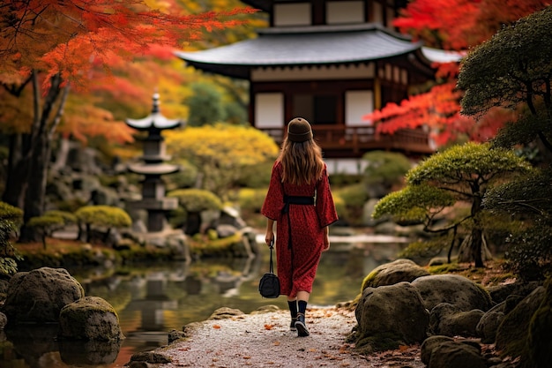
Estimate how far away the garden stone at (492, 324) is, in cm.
675.8
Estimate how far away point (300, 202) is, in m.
8.016
